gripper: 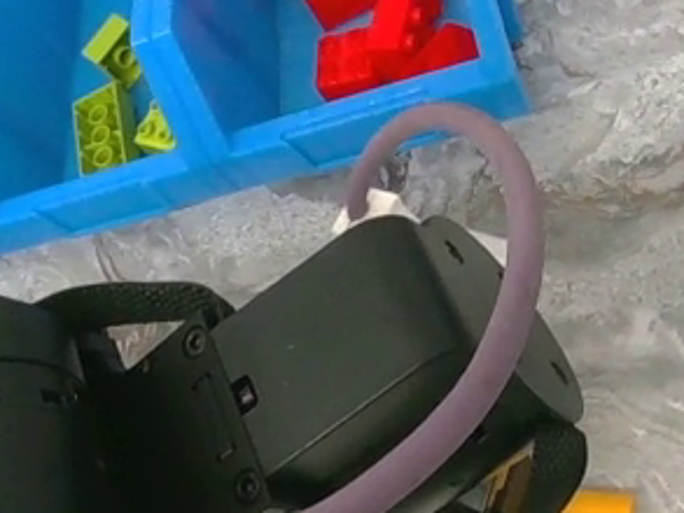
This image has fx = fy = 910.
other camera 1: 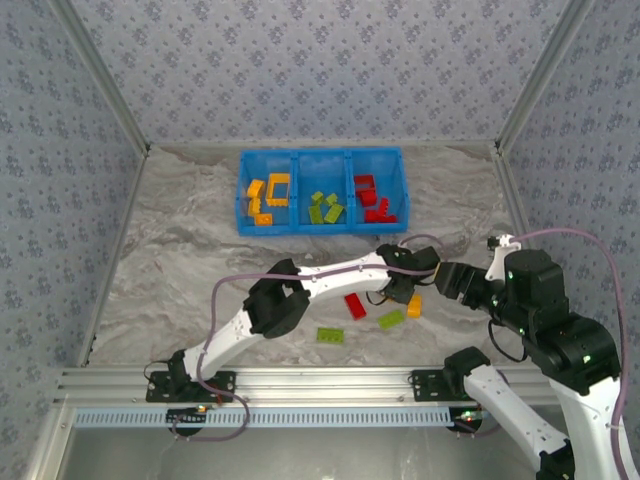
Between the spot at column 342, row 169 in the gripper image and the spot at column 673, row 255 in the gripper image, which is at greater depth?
the spot at column 342, row 169 in the gripper image
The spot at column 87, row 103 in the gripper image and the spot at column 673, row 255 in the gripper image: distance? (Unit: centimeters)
34.9 cm
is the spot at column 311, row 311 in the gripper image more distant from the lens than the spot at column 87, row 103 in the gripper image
nope
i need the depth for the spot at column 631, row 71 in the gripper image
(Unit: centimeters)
44.8 cm
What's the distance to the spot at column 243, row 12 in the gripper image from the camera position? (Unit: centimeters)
50.0 cm
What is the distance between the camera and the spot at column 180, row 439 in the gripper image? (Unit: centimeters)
19.6 cm
